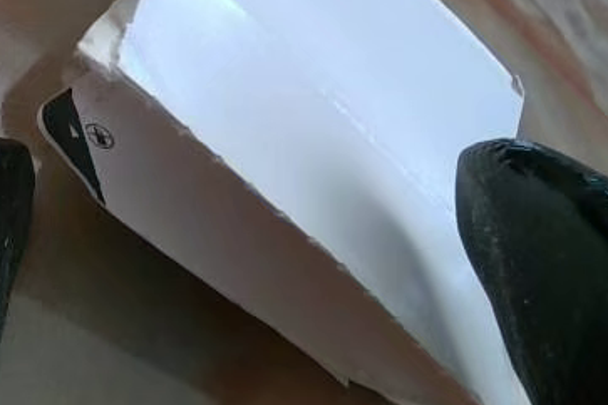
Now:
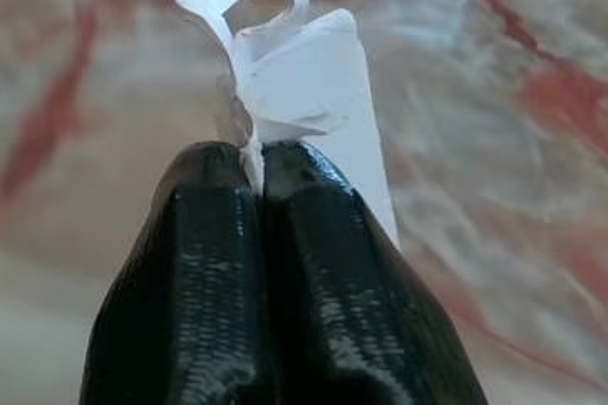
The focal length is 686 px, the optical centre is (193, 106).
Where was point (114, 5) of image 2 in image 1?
out of view
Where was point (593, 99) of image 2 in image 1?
out of view
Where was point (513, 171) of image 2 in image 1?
out of view
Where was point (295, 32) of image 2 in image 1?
moved
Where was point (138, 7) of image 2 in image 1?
out of view
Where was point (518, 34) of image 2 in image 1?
out of view
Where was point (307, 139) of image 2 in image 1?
moved
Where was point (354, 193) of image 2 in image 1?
on the gripper
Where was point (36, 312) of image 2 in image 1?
out of view
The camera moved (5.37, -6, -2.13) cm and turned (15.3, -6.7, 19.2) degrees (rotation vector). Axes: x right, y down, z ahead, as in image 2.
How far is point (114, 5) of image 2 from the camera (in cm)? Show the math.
In image 1: out of view, so can't triangulate
Depth by eye ≈ 37.1 cm
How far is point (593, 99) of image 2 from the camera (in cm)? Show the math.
In image 1: out of view, so can't triangulate
Depth by eye ≈ 31.6 cm
